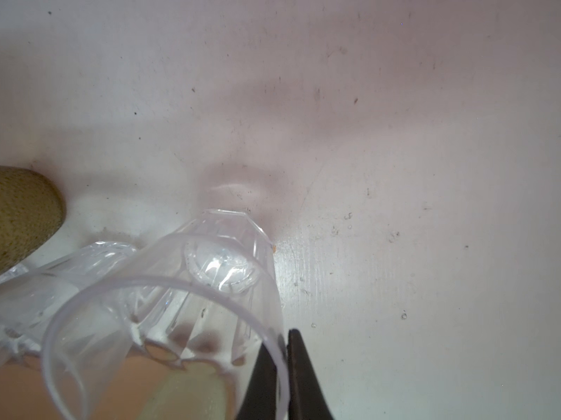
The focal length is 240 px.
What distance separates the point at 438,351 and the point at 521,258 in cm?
9.9

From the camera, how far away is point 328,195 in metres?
0.172

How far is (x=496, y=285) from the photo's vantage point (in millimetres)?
193

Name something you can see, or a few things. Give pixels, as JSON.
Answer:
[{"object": "clear faceted glass", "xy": [189, 291]}]

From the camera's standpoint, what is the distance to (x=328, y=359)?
217mm

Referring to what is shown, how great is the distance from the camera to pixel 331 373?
0.727ft

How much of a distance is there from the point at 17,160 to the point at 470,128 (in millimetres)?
316

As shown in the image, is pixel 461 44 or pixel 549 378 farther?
pixel 549 378

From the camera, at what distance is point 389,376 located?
222 millimetres

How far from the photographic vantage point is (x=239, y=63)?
0.149 m

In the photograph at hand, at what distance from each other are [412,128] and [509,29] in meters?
0.073

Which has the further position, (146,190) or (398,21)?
(146,190)

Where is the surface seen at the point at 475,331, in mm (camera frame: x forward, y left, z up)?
(207, -170, -100)

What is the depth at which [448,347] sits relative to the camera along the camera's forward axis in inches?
8.34

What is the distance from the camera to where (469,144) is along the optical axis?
6.37 inches

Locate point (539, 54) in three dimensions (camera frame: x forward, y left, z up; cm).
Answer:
(14.7, -16.0, 9.0)

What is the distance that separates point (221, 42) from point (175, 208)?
10.9 centimetres

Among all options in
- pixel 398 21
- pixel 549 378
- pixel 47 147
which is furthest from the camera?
pixel 549 378
